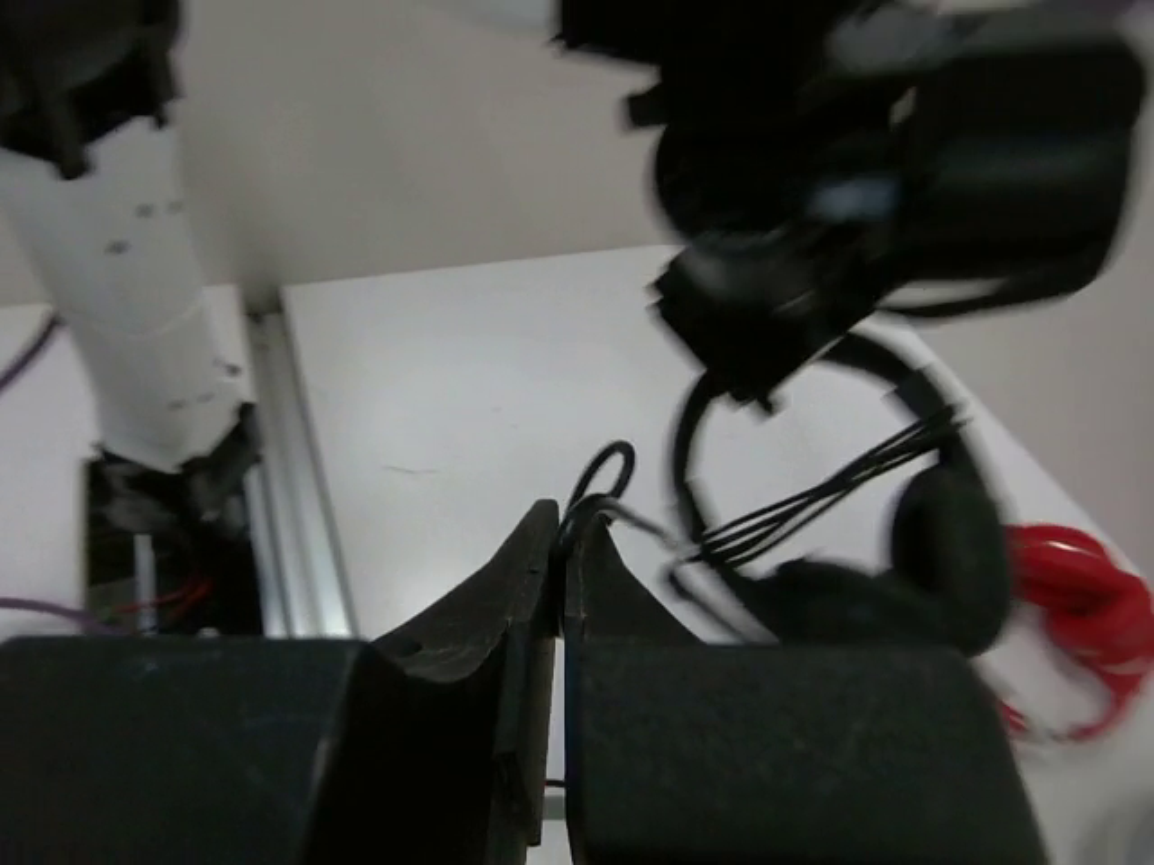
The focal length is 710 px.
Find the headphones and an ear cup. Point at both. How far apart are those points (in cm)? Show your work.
Headphones: pixel (1095, 604), depth ≈ 56.2 cm
Ear cup: pixel (947, 539), depth ≈ 32.2 cm
Offset across the image ≈ 25.8 cm
Depth offset = 56.2 - 32.2 = 24.0 cm
Distance = √(offset across the image² + depth offset²) = √(25.8² + 24.0²) = 35.2 cm
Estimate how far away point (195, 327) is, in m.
0.36
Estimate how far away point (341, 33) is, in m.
0.56
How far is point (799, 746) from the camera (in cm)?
3.0
